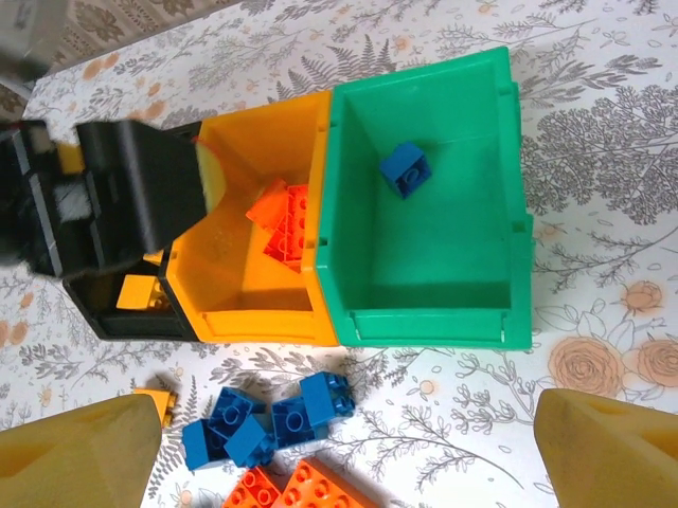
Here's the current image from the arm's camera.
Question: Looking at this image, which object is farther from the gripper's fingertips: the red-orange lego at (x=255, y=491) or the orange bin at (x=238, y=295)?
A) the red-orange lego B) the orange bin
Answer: B

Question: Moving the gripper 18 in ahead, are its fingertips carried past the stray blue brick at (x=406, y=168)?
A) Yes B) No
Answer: A

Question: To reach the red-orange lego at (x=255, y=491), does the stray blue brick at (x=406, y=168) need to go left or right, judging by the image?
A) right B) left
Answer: B

